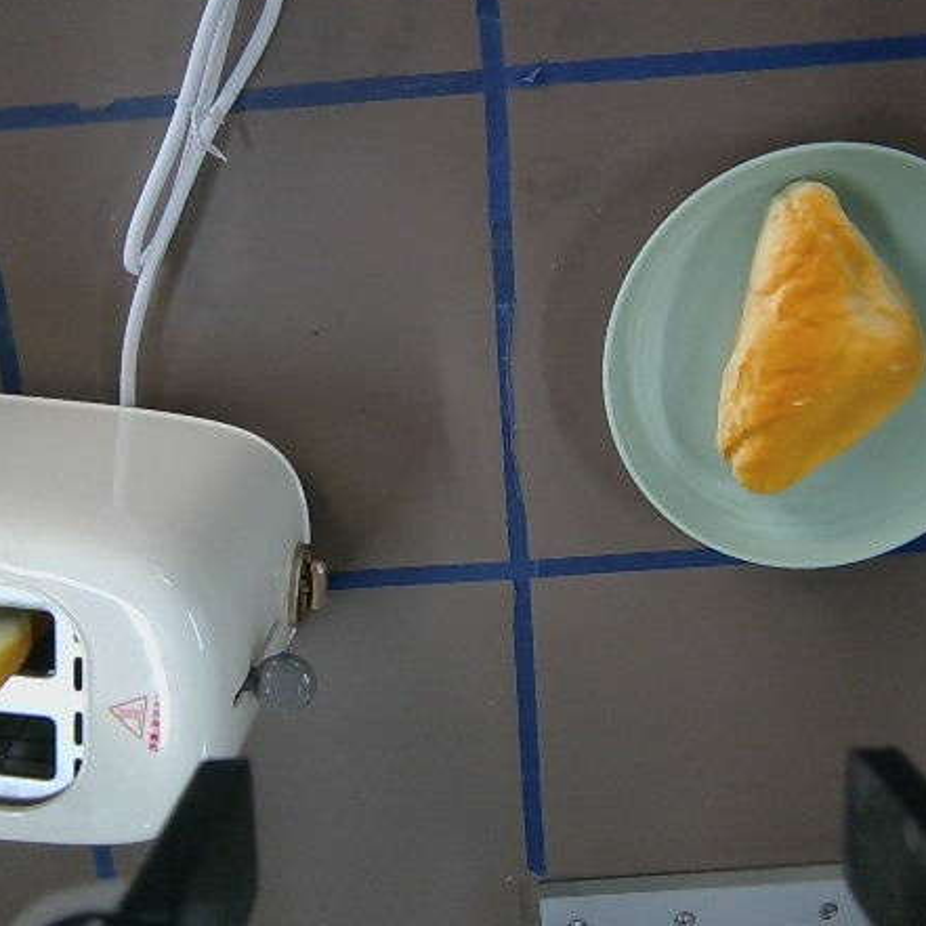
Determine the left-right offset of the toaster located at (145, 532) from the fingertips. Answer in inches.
For the toaster located at (145, 532): 5.2 inches left.
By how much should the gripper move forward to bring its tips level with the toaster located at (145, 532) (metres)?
Around 0.197 metres to go.
